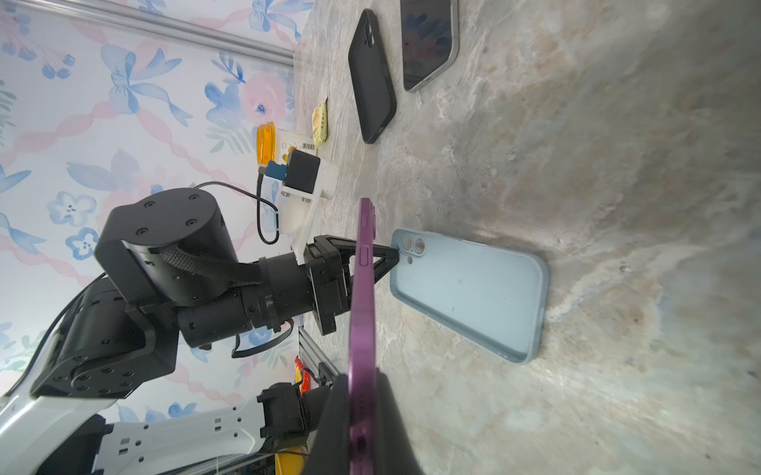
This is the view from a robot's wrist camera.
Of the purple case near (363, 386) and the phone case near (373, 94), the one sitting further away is the phone case.
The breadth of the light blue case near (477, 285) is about 8 cm.
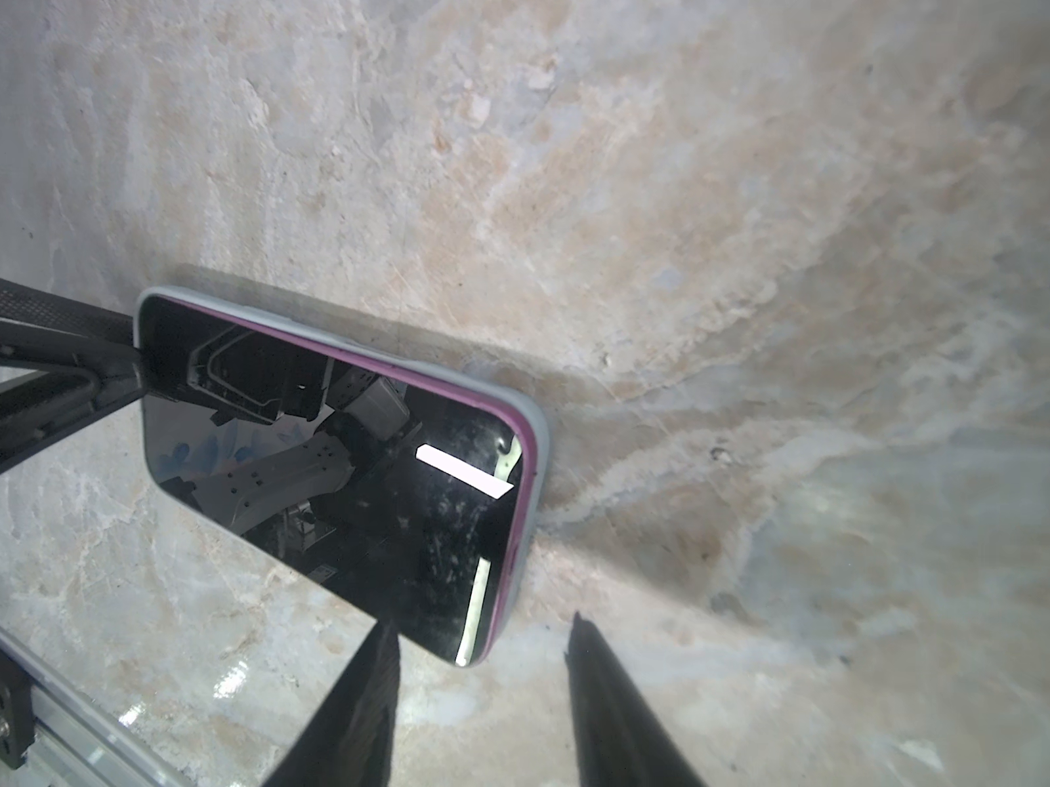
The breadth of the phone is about 7 cm.
